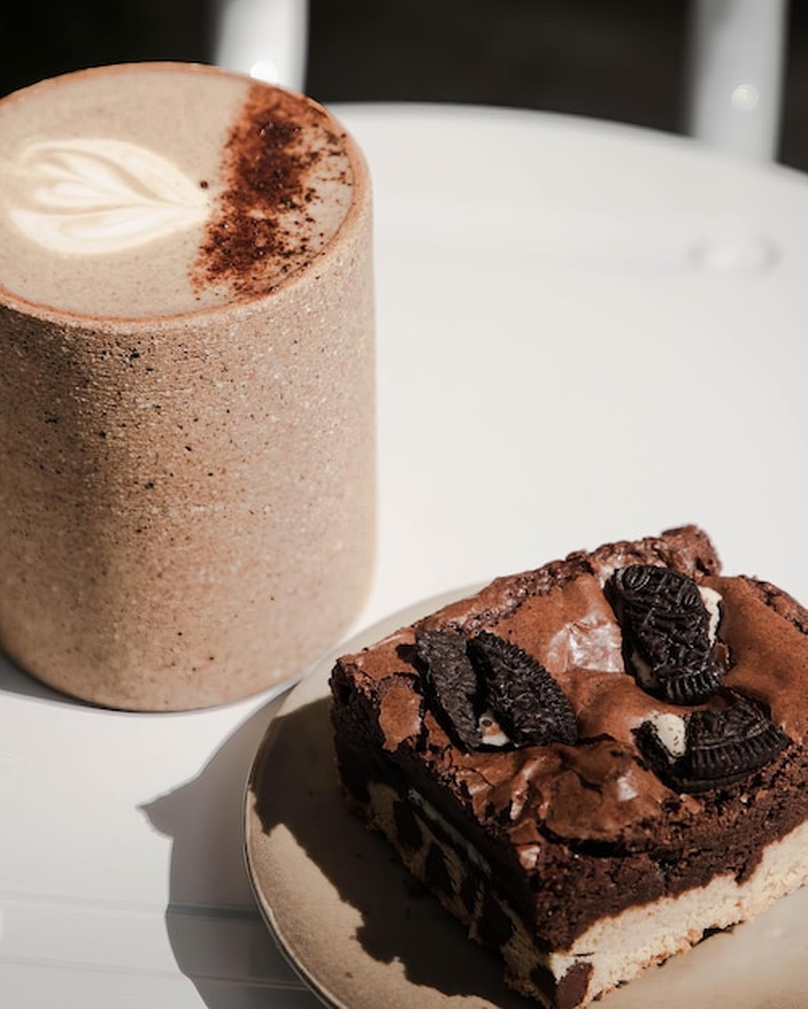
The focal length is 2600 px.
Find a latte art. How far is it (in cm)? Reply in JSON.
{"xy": [104, 195], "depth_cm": 57.5}
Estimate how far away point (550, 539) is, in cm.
64.7
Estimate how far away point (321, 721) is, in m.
0.576
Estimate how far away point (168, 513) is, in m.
0.560
